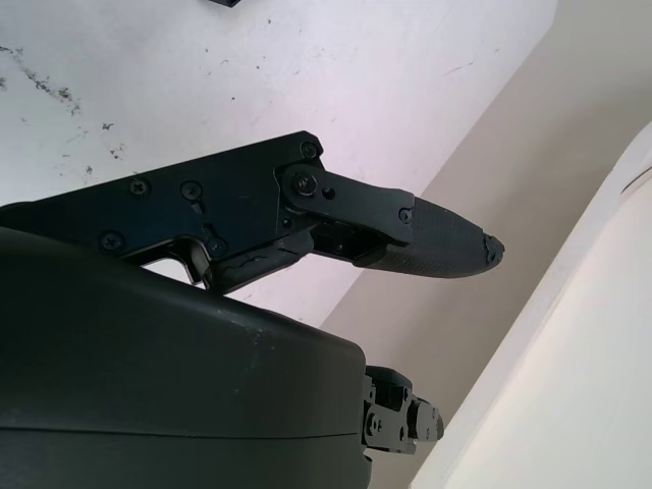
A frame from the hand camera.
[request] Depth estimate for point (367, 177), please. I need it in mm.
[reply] About 478 millimetres from the camera.
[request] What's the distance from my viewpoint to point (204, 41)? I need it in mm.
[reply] Roughly 256 millimetres from the viewpoint.
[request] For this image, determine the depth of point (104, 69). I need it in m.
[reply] Maybe 0.224 metres.
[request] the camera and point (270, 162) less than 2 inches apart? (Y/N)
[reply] N
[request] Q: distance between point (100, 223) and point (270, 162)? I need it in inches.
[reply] 1.4 inches
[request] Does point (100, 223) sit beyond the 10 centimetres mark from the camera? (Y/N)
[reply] N
